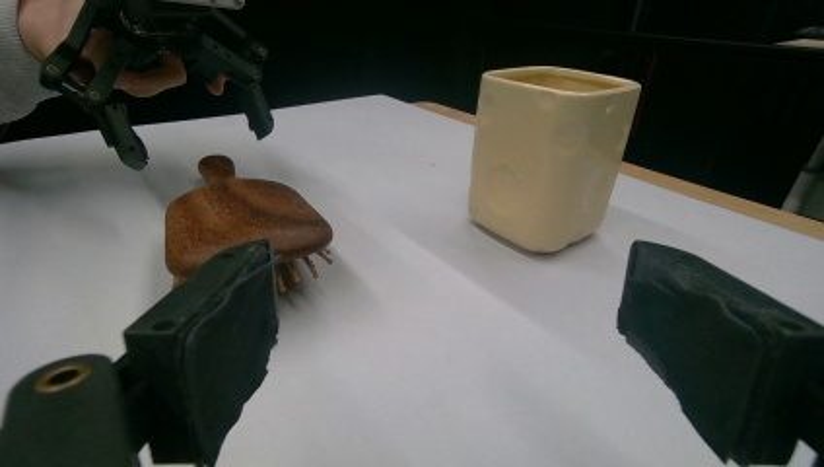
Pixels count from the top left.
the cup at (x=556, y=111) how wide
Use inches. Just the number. 3.8
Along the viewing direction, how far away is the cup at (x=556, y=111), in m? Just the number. 0.237
